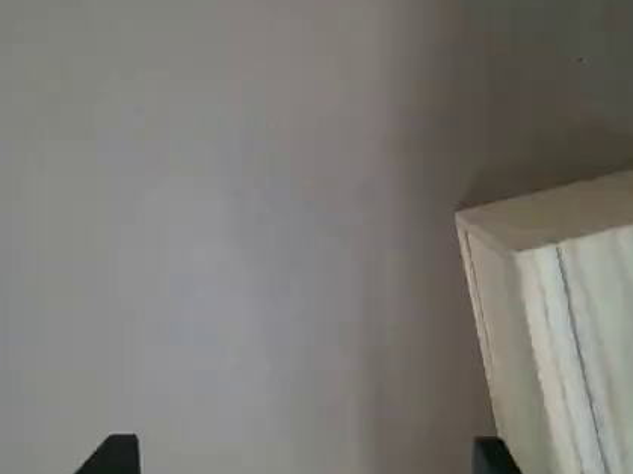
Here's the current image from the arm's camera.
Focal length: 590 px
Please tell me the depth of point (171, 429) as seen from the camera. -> 63.7 centimeters
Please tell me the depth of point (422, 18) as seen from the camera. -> 56.0 centimeters
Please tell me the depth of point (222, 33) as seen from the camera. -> 56.9 centimeters
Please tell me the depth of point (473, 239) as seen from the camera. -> 52.7 centimeters
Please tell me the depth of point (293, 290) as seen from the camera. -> 60.7 centimeters
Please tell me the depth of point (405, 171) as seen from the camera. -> 58.3 centimeters
